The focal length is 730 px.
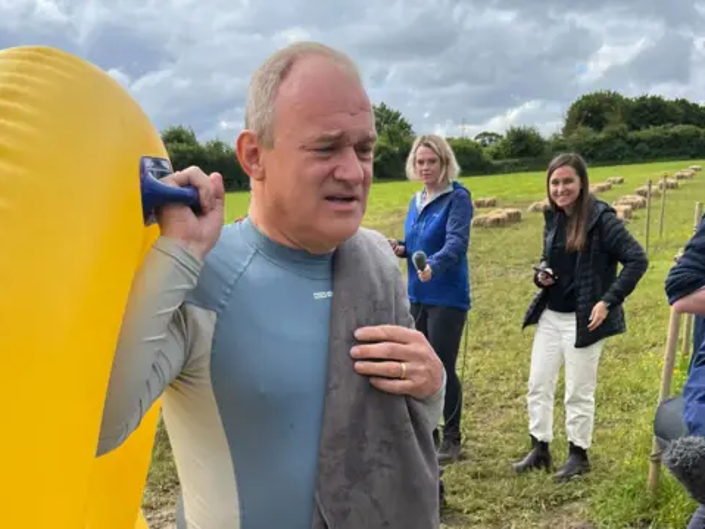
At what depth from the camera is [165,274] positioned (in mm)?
1295

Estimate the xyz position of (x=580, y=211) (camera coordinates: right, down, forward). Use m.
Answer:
(1.51, -0.35, 4.93)

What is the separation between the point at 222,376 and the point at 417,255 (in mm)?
3490

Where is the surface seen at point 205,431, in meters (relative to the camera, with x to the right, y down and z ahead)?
(-0.31, 0.35, 1.52)

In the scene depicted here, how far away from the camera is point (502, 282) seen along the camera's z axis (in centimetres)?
1252

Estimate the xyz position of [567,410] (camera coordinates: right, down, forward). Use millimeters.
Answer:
(1447, 984, 5019)

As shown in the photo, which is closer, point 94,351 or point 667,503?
point 94,351

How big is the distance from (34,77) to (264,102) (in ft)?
1.51

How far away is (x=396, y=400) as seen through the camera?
158 centimetres

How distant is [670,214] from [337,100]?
22.6 metres

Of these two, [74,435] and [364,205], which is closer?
[74,435]

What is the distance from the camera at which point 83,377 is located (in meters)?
1.14

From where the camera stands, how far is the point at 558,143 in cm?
6814

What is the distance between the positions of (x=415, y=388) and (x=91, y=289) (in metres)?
0.71

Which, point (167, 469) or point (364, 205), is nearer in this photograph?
point (364, 205)

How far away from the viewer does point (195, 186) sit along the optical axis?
1.37 metres

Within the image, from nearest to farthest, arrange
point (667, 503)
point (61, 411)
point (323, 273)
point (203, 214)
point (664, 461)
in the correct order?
point (61, 411) → point (203, 214) → point (323, 273) → point (664, 461) → point (667, 503)

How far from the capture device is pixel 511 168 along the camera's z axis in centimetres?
5929

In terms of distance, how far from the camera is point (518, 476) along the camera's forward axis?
198 inches

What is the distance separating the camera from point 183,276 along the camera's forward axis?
130cm

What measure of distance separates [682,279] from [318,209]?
213cm

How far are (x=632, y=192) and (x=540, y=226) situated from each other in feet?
37.4

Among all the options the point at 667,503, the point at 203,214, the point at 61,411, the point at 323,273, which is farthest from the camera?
the point at 667,503
